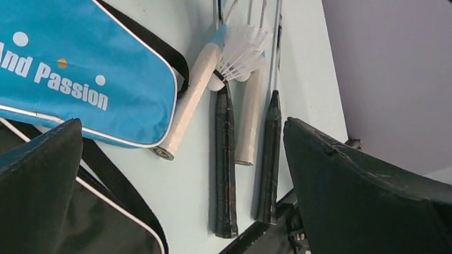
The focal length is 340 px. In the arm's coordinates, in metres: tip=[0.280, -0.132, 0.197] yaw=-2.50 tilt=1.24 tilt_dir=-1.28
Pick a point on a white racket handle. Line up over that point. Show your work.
White racket handle: at (206, 63)
Going straight down, the gripper lands at: (32, 140)
Error right in the image: about 0.206 m
Error up in the image: about 0.101 m
Image right, in the arm's axes = (cos(yaw), sin(yaw)) = (cos(-2.50), sin(-2.50)) = (-0.801, -0.598)
Image up, in the arm's axes = (-sin(yaw), cos(yaw)) = (0.598, -0.801)
Move = error right * image right + error up * image up = 0.206 * (-0.801, -0.598) + 0.101 * (0.598, -0.801) = (-0.105, -0.204) m
Target = tip + move = (0.280, -0.132) + (-0.105, -0.204) = (0.175, -0.336) m
Distance to move = sqrt((-0.105)^2 + (-0.204)^2) = 0.229 m
Lined up before the move (within 0.02 m)? 0.229 >= 0.02, so no
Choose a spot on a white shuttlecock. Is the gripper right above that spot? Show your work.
White shuttlecock: at (241, 57)
Going straight down, the gripper lands at: (32, 140)
Error right in the image: about 0.260 m
Error up in the image: about 0.116 m
Image right, in the arm's axes = (cos(yaw), sin(yaw)) = (cos(-2.50), sin(-2.50)) = (-0.801, -0.598)
Image up, in the arm's axes = (-sin(yaw), cos(yaw)) = (0.598, -0.801)
Move = error right * image right + error up * image up = 0.260 * (-0.801, -0.598) + 0.116 * (0.598, -0.801) = (-0.139, -0.248) m
Target = tip + move = (0.280, -0.132) + (-0.139, -0.248) = (0.141, -0.380) m
Distance to move = sqrt((-0.139)^2 + (-0.248)^2) = 0.284 m
Lined up (within 0.02 m)? 0.284 >= 0.02, so no
